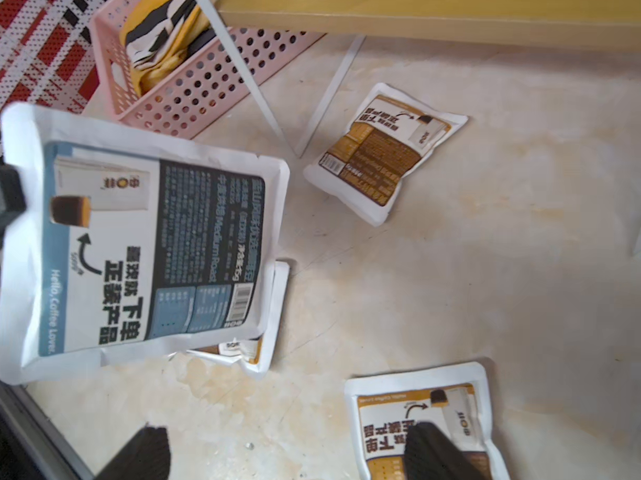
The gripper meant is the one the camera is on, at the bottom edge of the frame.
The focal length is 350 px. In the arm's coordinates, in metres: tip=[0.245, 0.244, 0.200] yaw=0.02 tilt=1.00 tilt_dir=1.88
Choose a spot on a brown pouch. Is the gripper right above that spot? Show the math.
Brown pouch: at (424, 405)
Where the gripper would land: (385, 449)
Gap right in the image ≈ 0.029 m
Gap up in the image ≈ 0.025 m
Image right, in the arm's axes = (cos(yaw), sin(yaw)) = (cos(0.02), sin(0.02)) = (1.000, 0.020)
Image up, in the arm's axes = (-sin(yaw), cos(yaw)) = (-0.020, 1.000)
Move = gap right × image right + gap up × image up = 0.029 × (1.000, 0.020) + 0.025 × (-0.020, 1.000) = (0.029, 0.026) m
New position = tip + move = (0.245, 0.244) + (0.029, 0.026) = (0.274, 0.270) m
Length of the move = √(0.029² + 0.026²) = 0.039 m
Lined up (within 0.02 m)? 0.039 ≥ 0.02, so no
